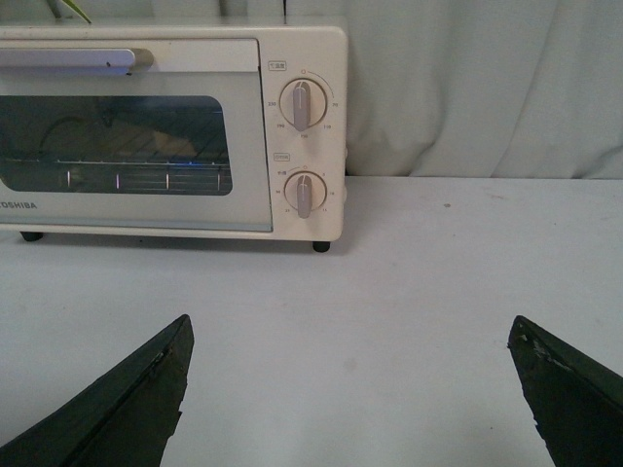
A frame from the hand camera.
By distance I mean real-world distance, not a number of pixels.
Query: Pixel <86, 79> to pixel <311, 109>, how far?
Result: 17.3 cm.
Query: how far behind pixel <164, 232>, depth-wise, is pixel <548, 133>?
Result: 13.4 cm.
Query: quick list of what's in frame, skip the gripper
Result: toaster oven, white tabletop, curtain, bit of a green leaf
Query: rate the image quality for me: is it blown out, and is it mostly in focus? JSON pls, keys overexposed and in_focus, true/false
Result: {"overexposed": false, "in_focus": true}
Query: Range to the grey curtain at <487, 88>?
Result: 46.8 cm.
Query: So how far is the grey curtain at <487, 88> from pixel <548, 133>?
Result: 11.1 cm.
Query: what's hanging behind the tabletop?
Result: a pale grey curtain
